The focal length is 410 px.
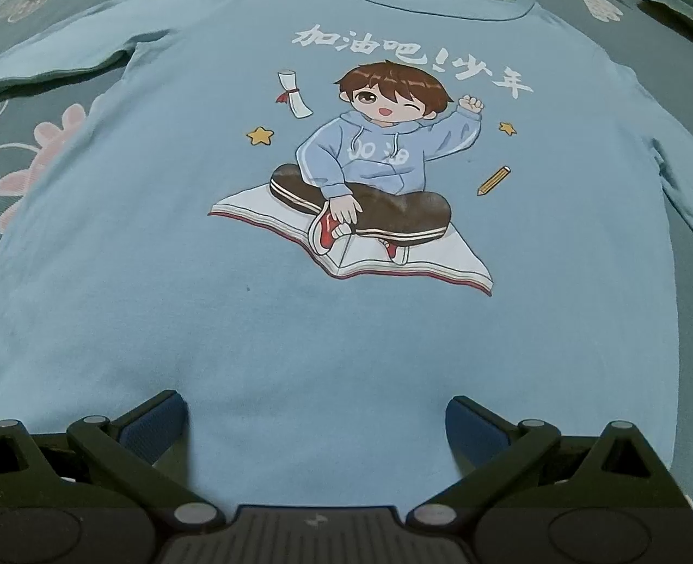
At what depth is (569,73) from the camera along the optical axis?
248 millimetres

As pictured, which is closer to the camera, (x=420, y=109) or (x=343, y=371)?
(x=343, y=371)

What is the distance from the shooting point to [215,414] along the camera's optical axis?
0.136 meters

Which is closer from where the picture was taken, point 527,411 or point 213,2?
point 527,411

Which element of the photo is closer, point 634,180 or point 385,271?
point 385,271

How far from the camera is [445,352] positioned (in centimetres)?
15.1

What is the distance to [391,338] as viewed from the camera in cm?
15.2

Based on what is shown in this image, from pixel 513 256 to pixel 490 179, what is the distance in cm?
4.4

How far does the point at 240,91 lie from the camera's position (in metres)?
0.213

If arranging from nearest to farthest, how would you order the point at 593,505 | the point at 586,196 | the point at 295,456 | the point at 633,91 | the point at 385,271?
the point at 593,505 < the point at 295,456 < the point at 385,271 < the point at 586,196 < the point at 633,91

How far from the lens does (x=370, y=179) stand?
7.29 inches

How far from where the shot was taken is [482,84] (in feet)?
0.746

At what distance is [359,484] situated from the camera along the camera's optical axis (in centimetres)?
12.8

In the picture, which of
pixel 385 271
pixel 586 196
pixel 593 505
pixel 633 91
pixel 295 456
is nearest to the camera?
pixel 593 505

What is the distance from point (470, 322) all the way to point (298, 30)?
9.06 inches

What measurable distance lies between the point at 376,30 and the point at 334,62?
5.8 centimetres

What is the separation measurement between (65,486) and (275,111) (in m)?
0.200

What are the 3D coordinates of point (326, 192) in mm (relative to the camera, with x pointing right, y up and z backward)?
(-9, 41, -181)

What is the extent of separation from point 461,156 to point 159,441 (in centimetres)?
18.4

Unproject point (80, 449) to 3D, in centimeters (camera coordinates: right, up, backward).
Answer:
(-5.8, -3.6, -6.9)

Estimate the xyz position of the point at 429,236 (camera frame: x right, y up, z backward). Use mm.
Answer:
(36, 20, -173)

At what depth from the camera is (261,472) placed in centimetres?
12.8

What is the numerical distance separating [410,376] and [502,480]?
0.264 ft
